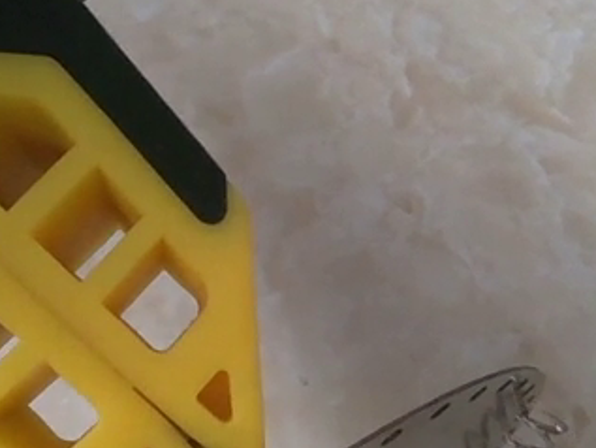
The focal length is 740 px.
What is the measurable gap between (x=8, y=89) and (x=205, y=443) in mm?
46

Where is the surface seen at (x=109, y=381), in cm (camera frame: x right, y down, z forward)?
(-2.1, 1.8, 8.3)

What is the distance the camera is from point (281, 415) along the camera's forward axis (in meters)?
0.317

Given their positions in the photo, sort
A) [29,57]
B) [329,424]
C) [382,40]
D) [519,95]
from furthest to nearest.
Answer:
[382,40] → [519,95] → [329,424] → [29,57]

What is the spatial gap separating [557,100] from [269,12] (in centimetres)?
18.0

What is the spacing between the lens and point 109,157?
82 mm

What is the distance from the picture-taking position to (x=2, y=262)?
3.06 inches

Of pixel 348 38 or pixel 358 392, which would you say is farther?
pixel 348 38

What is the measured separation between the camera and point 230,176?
1.292 ft

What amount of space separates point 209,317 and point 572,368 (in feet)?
0.920

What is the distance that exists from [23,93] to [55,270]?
1.9cm

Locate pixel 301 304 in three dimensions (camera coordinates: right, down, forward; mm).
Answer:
(2, 38, 348)

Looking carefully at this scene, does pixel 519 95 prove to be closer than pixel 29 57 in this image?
No

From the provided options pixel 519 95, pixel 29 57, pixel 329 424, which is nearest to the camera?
pixel 29 57

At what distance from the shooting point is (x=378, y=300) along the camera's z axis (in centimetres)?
34.9

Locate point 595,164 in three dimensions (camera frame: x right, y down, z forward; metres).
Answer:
(0.157, -0.031, 0.394)

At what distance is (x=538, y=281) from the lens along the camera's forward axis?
354mm

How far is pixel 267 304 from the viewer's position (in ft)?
1.145

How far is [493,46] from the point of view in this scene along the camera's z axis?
17.57 inches

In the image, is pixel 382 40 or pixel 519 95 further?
pixel 382 40

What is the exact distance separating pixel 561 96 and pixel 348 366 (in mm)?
206

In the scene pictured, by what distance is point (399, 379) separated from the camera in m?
0.326

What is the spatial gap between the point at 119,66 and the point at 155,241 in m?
0.020
